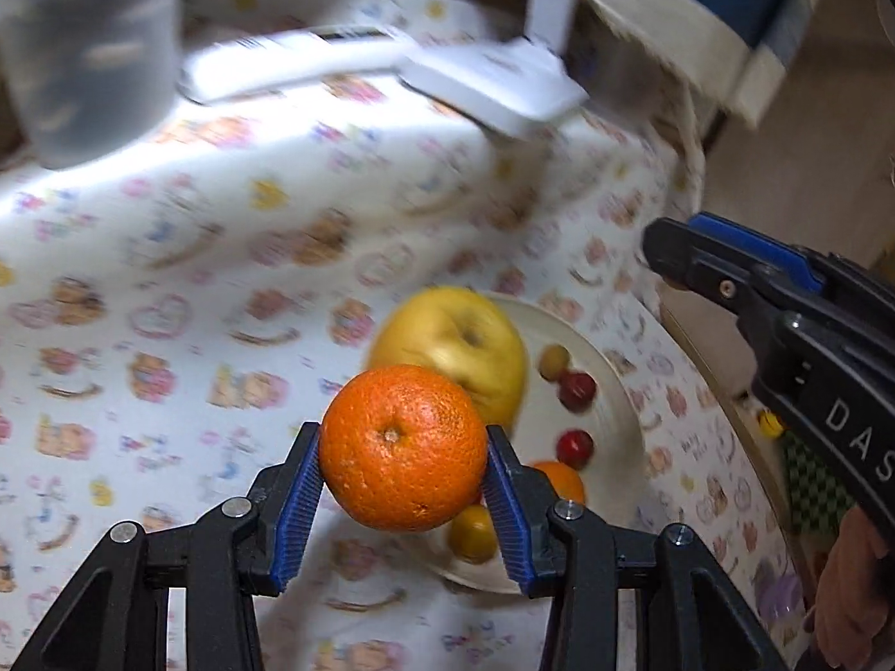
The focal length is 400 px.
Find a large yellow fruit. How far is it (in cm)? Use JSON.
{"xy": [455, 343], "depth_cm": 17.3}
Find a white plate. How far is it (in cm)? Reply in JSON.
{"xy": [626, 410], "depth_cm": 24.1}
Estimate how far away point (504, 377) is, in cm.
17.4
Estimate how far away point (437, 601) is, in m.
0.173
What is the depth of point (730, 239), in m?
0.099
